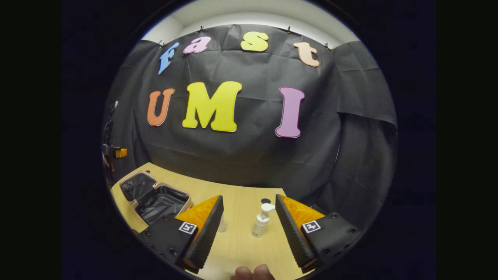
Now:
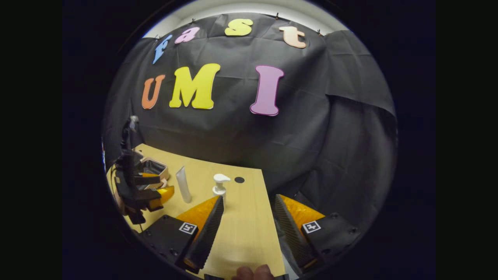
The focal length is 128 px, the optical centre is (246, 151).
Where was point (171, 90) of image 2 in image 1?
[184, 107]
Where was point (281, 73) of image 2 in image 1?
[303, 95]
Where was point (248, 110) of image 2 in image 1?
[273, 133]
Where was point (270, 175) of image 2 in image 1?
[291, 193]
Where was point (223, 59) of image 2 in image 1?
[242, 77]
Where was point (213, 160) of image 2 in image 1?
[234, 183]
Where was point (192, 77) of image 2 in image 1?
[209, 96]
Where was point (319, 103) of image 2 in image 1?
[332, 121]
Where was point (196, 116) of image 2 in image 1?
[216, 139]
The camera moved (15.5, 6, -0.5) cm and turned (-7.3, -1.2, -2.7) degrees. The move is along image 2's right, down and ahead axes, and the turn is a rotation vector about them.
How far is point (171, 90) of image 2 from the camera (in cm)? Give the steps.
In image 1: (184, 107)
Lens distortion: too large to triangulate
Estimated depth ≈ 65.9 cm
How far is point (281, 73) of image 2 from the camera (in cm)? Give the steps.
In image 1: (303, 95)
Lens distortion: too large to triangulate
Estimated depth ≈ 59.1 cm
